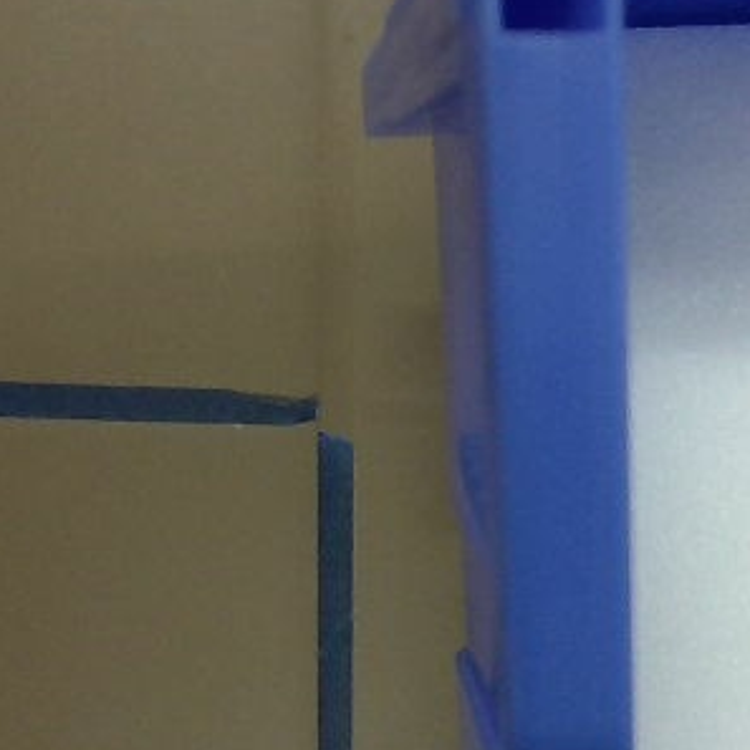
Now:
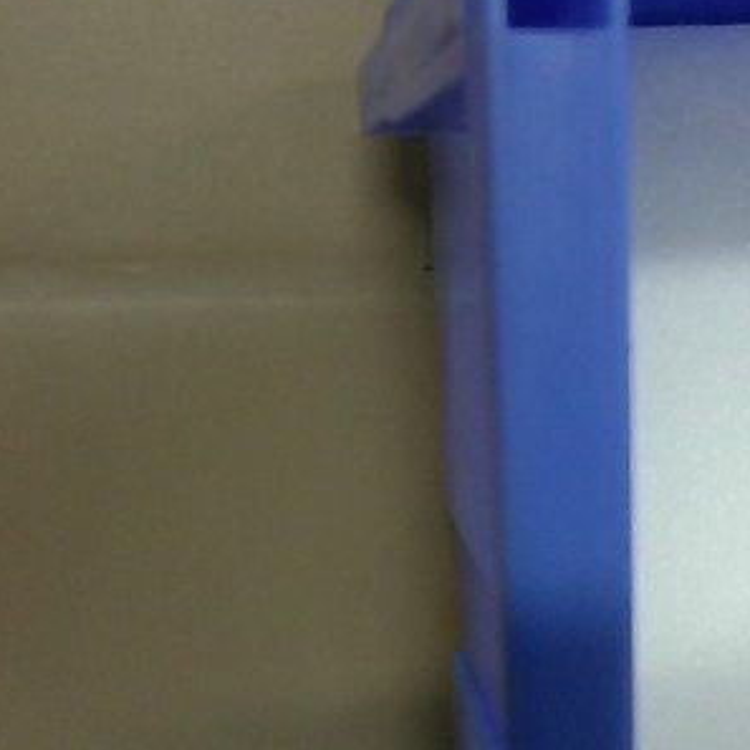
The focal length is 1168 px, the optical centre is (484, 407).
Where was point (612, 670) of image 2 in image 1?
moved
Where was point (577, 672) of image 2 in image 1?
moved
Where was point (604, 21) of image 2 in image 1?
moved
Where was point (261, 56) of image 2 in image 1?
out of view
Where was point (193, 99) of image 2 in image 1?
out of view
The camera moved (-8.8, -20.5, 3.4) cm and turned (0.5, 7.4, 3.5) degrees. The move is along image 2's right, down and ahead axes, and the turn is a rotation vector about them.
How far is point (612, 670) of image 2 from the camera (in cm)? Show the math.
Same point in image 1: it moved, so can't triangulate
Estimated depth ≈ 10.3 cm
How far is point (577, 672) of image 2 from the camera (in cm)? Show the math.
Same point in image 1: it moved, so can't triangulate
Estimated depth ≈ 10.3 cm
